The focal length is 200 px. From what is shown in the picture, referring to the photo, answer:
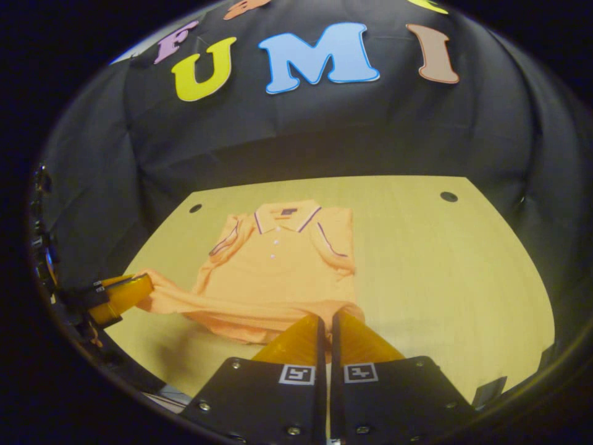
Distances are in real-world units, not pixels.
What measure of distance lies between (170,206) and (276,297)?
2.765ft

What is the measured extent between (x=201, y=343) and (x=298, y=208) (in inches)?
17.00

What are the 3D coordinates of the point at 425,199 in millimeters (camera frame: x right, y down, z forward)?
(347, -73, 453)

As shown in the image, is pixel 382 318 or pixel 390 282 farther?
pixel 390 282

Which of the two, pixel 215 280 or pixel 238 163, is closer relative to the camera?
pixel 215 280

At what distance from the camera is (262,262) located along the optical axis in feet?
1.322

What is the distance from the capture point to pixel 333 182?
0.630 metres

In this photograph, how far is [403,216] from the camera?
0.424 meters

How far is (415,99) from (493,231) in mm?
483

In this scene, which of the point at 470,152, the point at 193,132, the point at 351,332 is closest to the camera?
the point at 351,332

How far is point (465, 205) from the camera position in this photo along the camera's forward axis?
0.390m

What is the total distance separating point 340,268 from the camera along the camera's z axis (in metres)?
0.337

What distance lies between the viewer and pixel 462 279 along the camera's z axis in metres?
0.245

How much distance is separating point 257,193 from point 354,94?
48.4cm

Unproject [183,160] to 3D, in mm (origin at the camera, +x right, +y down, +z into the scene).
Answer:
(-516, -310, 737)

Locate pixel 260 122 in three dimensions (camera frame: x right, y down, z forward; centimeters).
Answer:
(-13.4, -37.7, 58.0)

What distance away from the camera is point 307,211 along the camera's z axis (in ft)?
1.653

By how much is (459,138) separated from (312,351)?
0.737 meters

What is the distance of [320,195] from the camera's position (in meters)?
0.574

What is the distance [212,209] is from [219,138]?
305 millimetres

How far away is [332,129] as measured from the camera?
545 mm

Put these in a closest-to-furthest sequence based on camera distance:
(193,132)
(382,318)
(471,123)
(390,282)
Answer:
(382,318) → (390,282) → (471,123) → (193,132)
